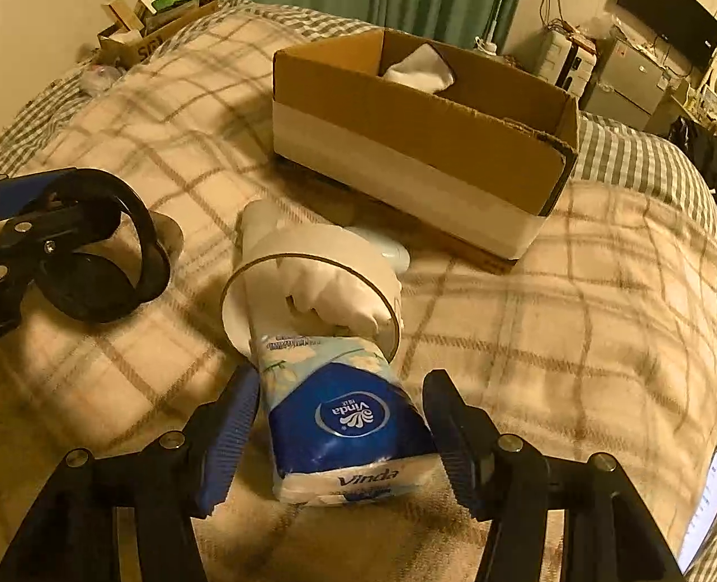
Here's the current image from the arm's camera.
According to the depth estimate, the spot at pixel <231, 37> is three hundred two millimetres from the camera.
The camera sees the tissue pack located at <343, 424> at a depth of one hundred millimetres.
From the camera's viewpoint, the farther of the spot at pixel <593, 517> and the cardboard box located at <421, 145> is the cardboard box located at <421, 145>.
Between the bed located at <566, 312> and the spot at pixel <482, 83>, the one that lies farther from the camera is the spot at pixel <482, 83>.
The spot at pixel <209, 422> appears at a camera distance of seventy-eight millimetres.
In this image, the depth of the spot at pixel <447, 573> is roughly eighty millimetres.
